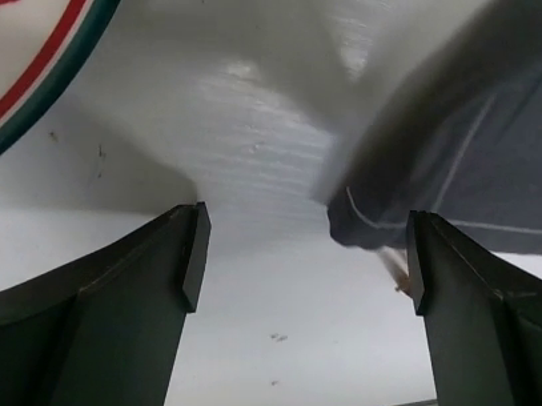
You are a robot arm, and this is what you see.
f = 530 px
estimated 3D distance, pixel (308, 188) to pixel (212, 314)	7 centimeters
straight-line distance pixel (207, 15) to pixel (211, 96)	2 centimeters
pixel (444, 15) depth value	13 centimeters
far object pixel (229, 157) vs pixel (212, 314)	pixel (212, 314)
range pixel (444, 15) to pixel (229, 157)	7 centimeters
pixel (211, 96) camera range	13 centimeters
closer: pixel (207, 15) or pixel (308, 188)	pixel (207, 15)
